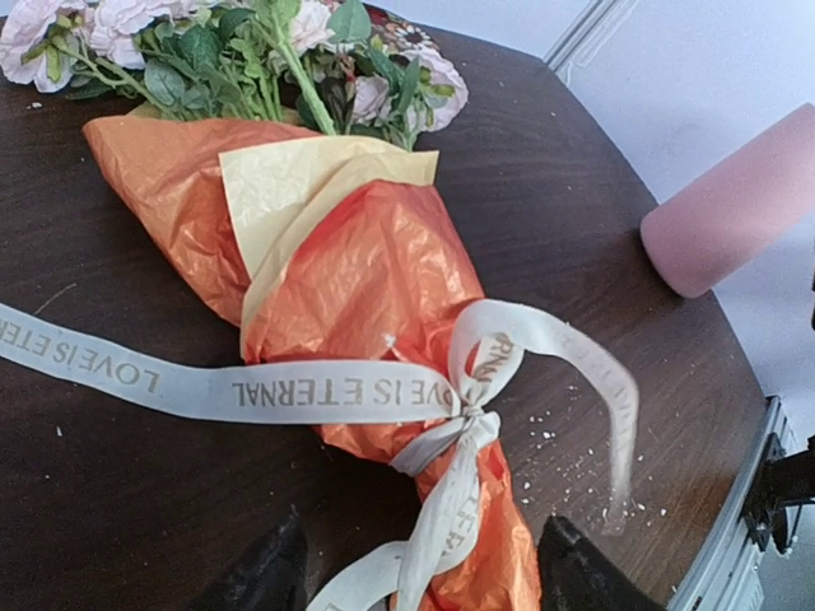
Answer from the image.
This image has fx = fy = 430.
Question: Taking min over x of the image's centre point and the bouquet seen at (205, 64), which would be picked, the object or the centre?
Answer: the object

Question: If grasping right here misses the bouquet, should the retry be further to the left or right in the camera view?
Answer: left

